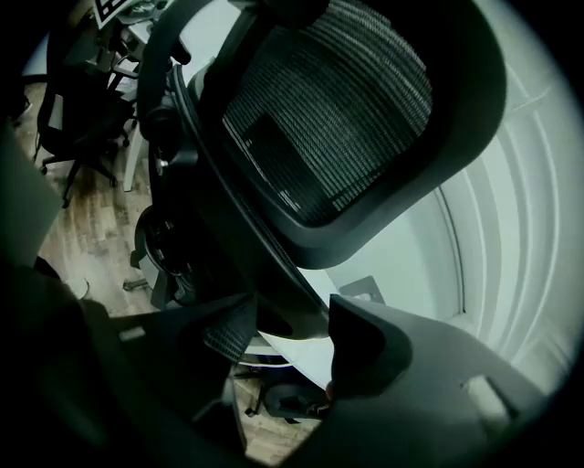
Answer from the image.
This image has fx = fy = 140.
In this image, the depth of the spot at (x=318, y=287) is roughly 69.7 cm.
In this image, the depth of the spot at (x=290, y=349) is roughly 34.2 cm.
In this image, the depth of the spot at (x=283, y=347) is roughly 32.9 cm.
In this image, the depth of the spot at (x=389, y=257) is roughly 91.9 cm.
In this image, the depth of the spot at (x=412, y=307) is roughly 92.0 cm.
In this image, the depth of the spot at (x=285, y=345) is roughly 33.6 cm.
